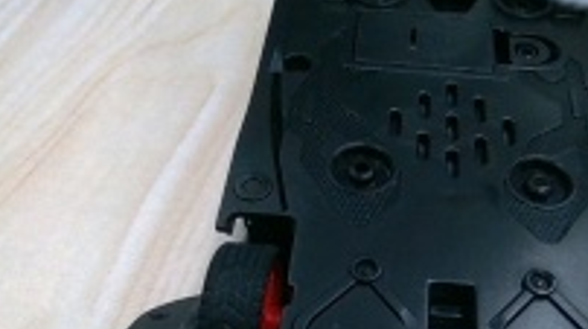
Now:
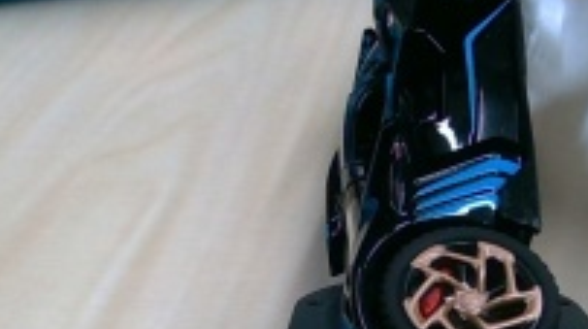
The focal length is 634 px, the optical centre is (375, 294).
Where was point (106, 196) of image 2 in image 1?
[154, 90]
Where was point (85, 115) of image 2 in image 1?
[124, 1]
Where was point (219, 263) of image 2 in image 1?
hidden
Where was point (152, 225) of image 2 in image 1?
[210, 123]
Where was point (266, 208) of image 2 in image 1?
hidden
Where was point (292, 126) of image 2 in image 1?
hidden
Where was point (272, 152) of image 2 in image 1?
hidden
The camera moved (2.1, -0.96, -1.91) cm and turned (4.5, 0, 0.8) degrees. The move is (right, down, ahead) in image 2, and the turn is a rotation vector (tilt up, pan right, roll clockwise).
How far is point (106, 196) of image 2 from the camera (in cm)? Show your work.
In image 1: (154, 90)
Lens distortion: small
With the camera's turn undone = (154, 90) rotated by (-4.5, 0, -0.8) degrees = (156, 147)
Parallax in x = 156 - 106 = 50 px
Pixels from centre = 156 - 375 = -219 px
Depth = (focal length × move right - pixels from centre × move ahead) / parallax = (634 × 2.1 - (-219) × (-1.91)) / 50 = (1331.4 - 418.29) / 50 = 913.11 / 50 = 18.3 cm
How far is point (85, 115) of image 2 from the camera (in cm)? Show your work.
In image 1: (124, 1)
Lens distortion: small
With the camera's turn undone = (124, 1) rotated by (-4.5, 0, -0.8) degrees = (128, 63)
Parallax in y = 63 - 115 = -52 px
Pixels from centre = 63 - 294 = -231 px
Depth = (focal length × move down - pixels from centre × move ahead) / parallax = (634 × (-0.96) - (-231) × (-1.91)) / (-52) = (-608.64 - 441.21) / (-52) = -1049.85 / (-52) = 20.2 cm
